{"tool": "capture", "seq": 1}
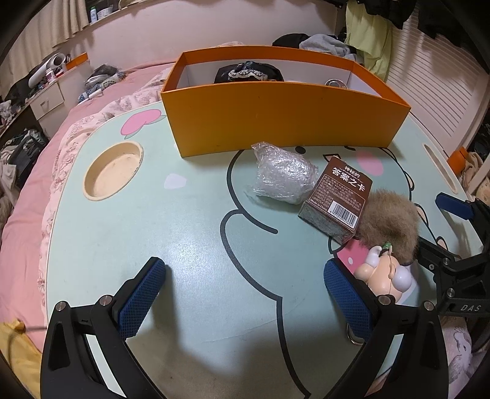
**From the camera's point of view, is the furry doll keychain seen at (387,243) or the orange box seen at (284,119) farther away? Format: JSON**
{"result": "orange box"}

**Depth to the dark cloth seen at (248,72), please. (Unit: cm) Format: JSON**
{"result_cm": 13.3}

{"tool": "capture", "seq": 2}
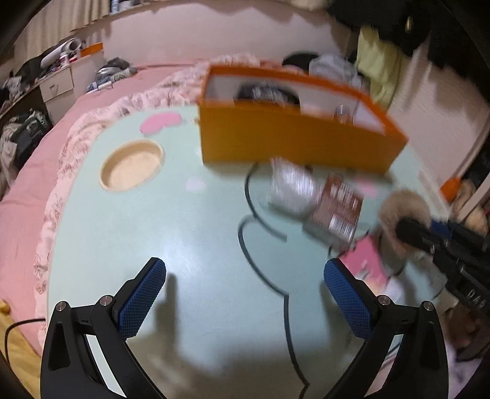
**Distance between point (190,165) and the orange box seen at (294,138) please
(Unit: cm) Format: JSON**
{"result_cm": 10.1}

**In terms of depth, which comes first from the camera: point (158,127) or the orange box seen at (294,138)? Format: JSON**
{"result": "orange box seen at (294,138)"}

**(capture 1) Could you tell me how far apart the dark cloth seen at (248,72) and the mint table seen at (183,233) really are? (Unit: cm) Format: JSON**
{"result_cm": 14.1}

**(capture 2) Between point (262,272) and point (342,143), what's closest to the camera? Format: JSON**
{"result": "point (262,272)"}

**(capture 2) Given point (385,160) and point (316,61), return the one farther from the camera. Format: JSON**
{"result": "point (316,61)"}

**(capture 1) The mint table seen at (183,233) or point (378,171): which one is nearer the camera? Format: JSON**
{"result": "mint table seen at (183,233)"}

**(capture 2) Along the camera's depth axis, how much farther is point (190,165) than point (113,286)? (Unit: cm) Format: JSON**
{"result_cm": 7.3}

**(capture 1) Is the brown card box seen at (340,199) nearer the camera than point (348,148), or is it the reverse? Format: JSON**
{"result": "brown card box seen at (340,199)"}

